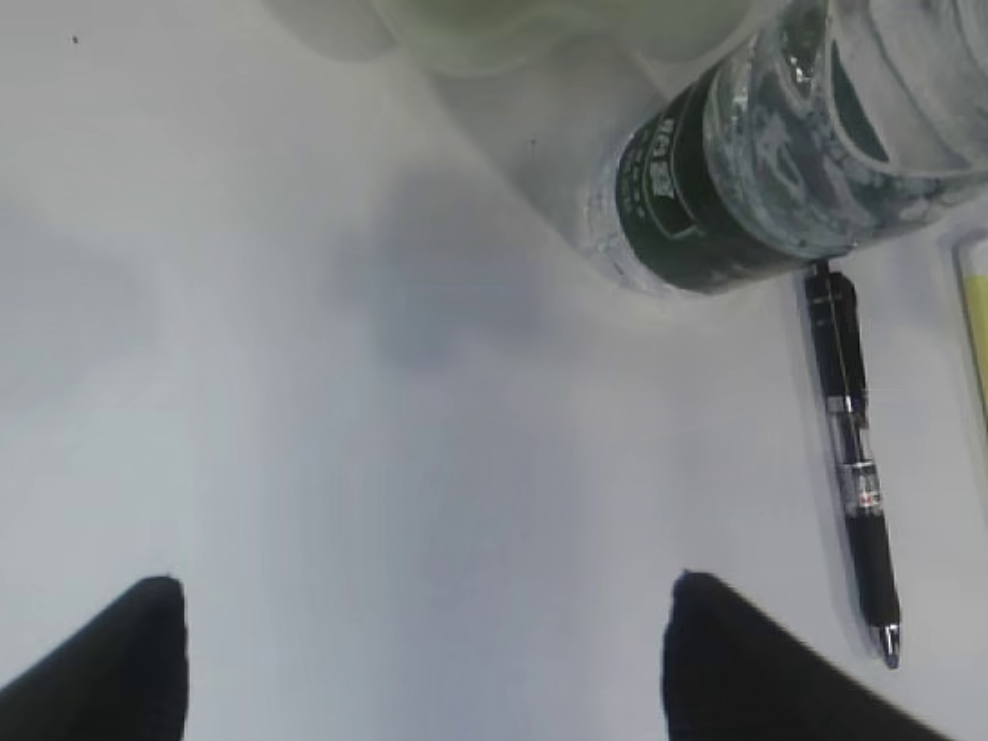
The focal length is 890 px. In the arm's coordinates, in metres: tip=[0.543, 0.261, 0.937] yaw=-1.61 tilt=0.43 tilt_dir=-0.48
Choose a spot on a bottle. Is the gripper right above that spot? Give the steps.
Bottle: at (772, 163)
Spot straight below the gripper: (321, 515)
Gap right in the picture ≈ 0.087 m
Gap up in the picture ≈ 0.086 m
Picture right, in the arm's axes = (cos(yaw), sin(yaw)) = (cos(-1.61), sin(-1.61)) = (-0.039, -0.999)
Picture up, in the arm's axes = (-sin(yaw), cos(yaw)) = (0.999, -0.039)
Move = gap right * picture right + gap up * picture up = 0.087 * (-0.039, -0.999) + 0.086 * (0.999, -0.039) = (0.083, -0.090) m
New position = tip + move = (0.543, 0.261) + (0.083, -0.090) = (0.626, 0.171) m
Distance to move = sqrt(0.083^2 + (-0.090)^2) = 0.122 m
Lined up (within 0.02 m)? 0.122 >= 0.02, so no
